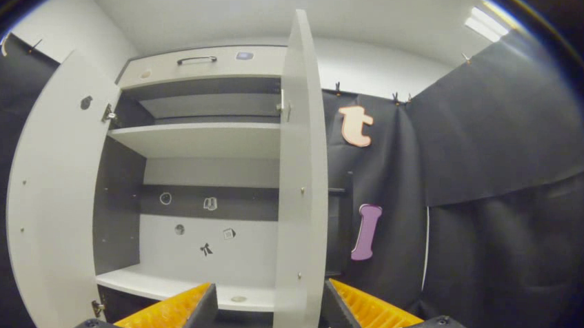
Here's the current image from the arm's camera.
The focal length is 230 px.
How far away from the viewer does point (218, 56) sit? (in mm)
541 mm
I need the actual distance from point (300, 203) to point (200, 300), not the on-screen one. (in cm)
14.6 cm
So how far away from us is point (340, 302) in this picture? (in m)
0.100 m
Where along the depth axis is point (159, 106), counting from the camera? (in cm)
62.5 cm
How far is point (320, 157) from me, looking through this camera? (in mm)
195 mm
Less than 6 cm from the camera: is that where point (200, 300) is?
no
